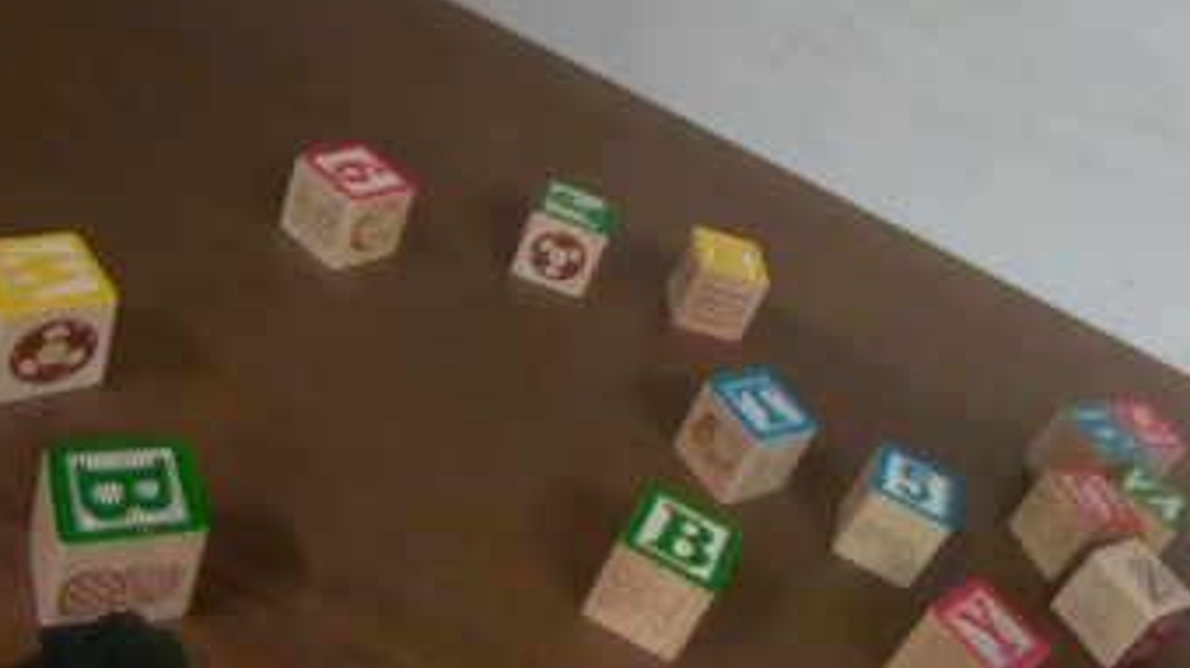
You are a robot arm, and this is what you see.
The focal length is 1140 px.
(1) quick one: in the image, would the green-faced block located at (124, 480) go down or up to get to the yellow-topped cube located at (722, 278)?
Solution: up
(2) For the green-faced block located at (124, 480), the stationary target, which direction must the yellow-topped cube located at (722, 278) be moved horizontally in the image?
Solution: left
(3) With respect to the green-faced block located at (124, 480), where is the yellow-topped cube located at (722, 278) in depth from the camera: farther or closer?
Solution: farther
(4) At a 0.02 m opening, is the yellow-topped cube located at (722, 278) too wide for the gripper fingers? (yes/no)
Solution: yes
